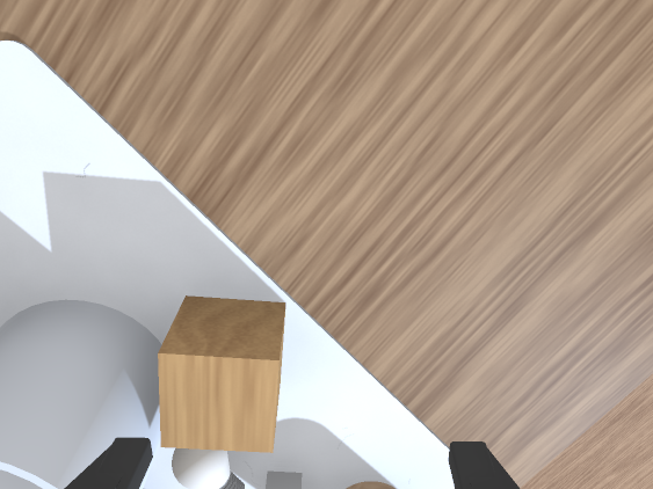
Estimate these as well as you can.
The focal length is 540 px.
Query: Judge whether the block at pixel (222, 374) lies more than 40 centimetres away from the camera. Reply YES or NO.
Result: NO.
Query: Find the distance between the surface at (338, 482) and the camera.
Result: That's 28.9 centimetres.
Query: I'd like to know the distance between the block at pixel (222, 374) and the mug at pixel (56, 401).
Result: My estimate is 5.7 centimetres.
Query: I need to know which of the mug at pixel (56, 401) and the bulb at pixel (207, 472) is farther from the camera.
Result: The bulb is the more distant one.
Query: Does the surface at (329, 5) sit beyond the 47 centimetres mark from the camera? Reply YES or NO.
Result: NO.
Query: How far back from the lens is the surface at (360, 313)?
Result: The surface at (360, 313) sits about 25.1 centimetres away.
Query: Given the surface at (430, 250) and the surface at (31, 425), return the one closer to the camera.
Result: Pretty sure it's the surface at (31, 425).
